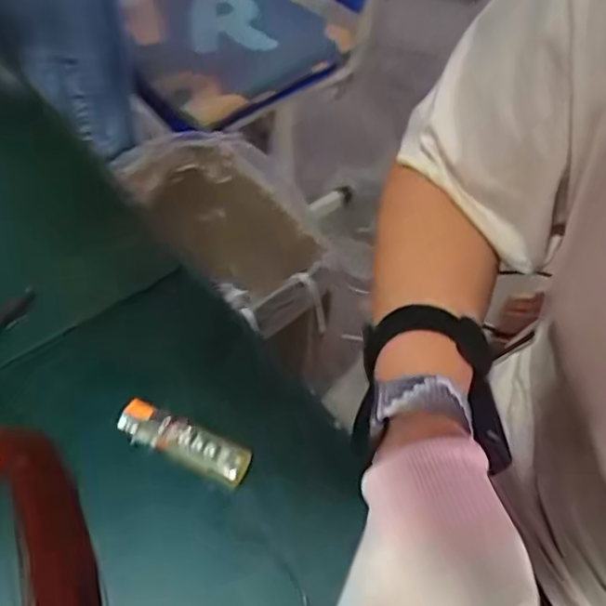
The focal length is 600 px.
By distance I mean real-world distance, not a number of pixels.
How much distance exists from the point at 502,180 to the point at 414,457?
0.184 metres

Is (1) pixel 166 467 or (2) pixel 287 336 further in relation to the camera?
(2) pixel 287 336

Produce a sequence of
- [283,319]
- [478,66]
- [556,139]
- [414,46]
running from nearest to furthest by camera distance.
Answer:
[556,139] → [478,66] → [283,319] → [414,46]

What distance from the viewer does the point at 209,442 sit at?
1.200ft

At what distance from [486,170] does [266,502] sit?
0.241 meters

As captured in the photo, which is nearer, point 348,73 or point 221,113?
point 221,113

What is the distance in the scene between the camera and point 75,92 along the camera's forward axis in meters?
0.950

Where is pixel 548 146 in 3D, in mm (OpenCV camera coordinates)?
(131, -83, 319)

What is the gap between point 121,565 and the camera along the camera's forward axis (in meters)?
0.352

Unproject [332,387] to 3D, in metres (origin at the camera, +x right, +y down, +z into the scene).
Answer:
(0.061, 0.175, 1.245)

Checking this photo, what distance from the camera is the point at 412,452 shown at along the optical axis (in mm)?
267

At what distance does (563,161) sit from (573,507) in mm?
225

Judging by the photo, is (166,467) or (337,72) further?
(337,72)

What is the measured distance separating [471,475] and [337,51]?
1053 mm

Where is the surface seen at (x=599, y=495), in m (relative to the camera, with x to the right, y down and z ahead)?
(0.175, 0.114, 0.355)

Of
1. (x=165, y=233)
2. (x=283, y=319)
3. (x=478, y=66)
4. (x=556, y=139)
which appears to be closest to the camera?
(x=556, y=139)

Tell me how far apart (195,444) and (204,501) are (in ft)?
0.114

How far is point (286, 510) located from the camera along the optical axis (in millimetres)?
358

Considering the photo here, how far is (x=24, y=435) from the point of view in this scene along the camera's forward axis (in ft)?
1.219

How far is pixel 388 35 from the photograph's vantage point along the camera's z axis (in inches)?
50.66

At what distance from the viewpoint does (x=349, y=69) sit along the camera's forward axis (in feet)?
4.052

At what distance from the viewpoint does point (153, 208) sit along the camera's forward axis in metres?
0.982

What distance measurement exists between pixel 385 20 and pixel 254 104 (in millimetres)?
355
